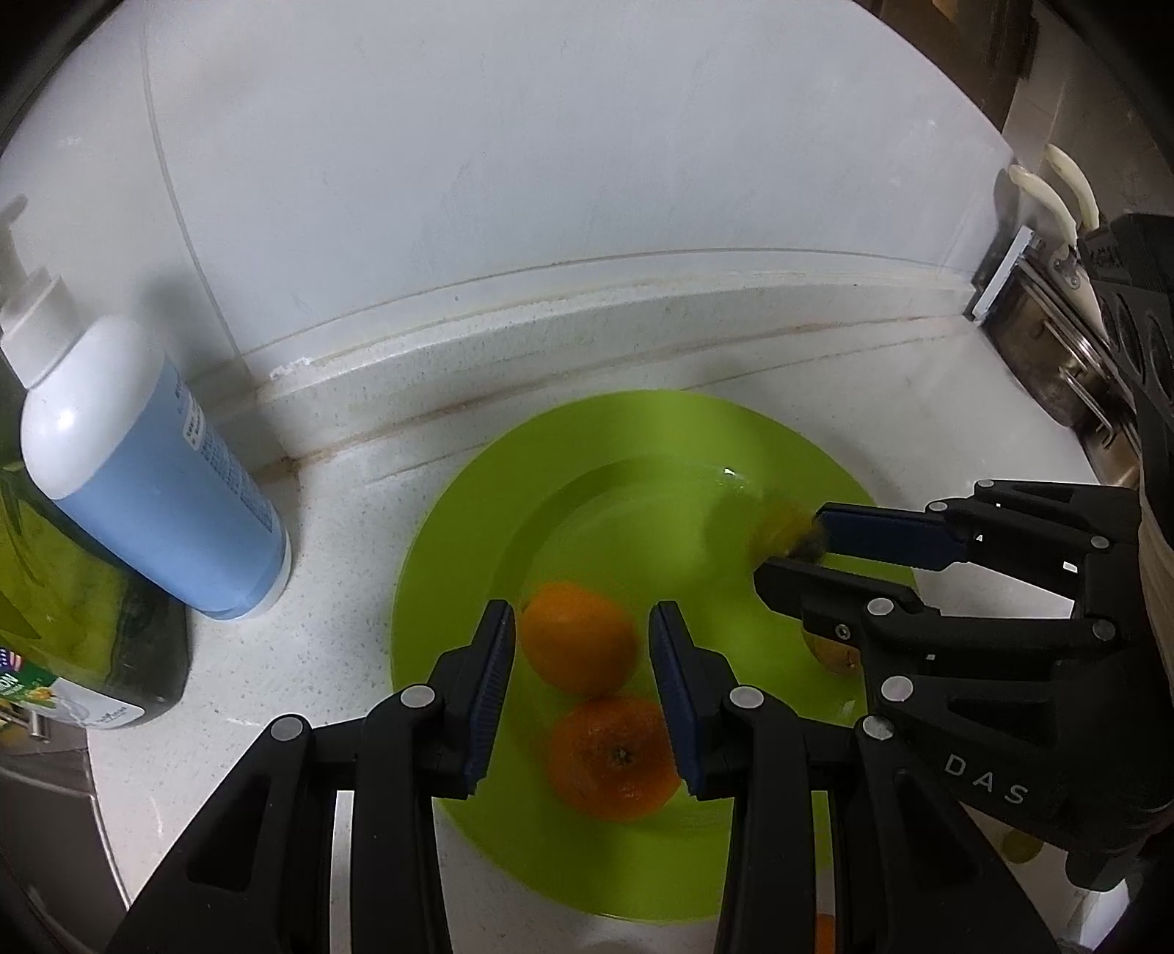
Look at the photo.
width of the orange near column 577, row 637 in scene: 3.2 centimetres.
